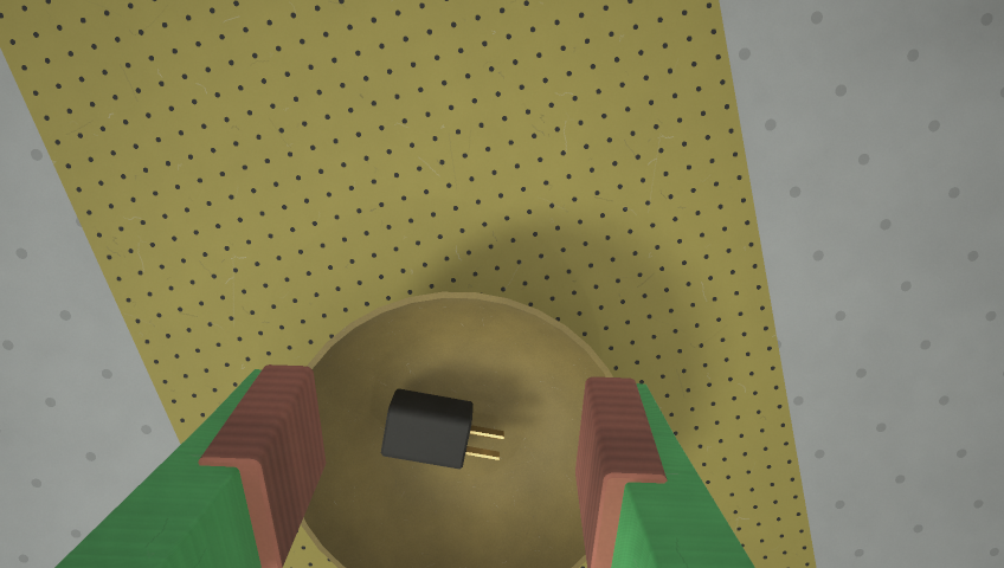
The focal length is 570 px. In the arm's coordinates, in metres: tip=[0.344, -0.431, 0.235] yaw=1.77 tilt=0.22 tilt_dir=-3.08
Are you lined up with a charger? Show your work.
Charger: pixel (432, 430)
Spot straight below the gripper: (476, 249)
Offset right in the picture ≈ -0.019 m
Offset up in the picture ≈ -0.091 m
Picture right, in the arm's axes = (cos(yaw), sin(yaw)) = (cos(1.77), sin(1.77)) = (-0.198, 0.980)
Picture up, in the arm's axes = (-sin(yaw), cos(yaw)) = (-0.980, -0.198)
Move = offset right · picture right + offset up · picture up = -0.019 · (-0.198, 0.980) + (-0.091) · (-0.980, -0.198) = (0.093, -0.001) m
Goal = tip + move = (0.344, -0.431) + (0.093, -0.001) = (0.437, -0.432) m
Length of the move = √(0.093² + (-0.001)²) = 0.093 m
Lined up (within 0.02 m)? 0.093 ≥ 0.02, so no
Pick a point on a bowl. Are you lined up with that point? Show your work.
Bowl: pixel (480, 499)
Spot straight below the gripper: (476, 249)
Offset right in the picture ≈ 0.006 m
Offset up in the picture ≈ -0.149 m
Picture right, in the arm's axes = (cos(yaw), sin(yaw)) = (cos(1.77), sin(1.77)) = (-0.198, 0.980)
Picture up, in the arm's axes = (-sin(yaw), cos(yaw)) = (-0.980, -0.198)
Move = offset right · picture right + offset up · picture up = 0.006 · (-0.198, 0.980) + (-0.149) · (-0.980, -0.198) = (0.145, 0.035) m
Goal = tip + move = (0.344, -0.431) + (0.145, 0.035) = (0.489, -0.396) m
Length of the move = √(0.145² + 0.035²) = 0.149 m
Lined up (within 0.02 m)? 0.149 ≥ 0.02, so no
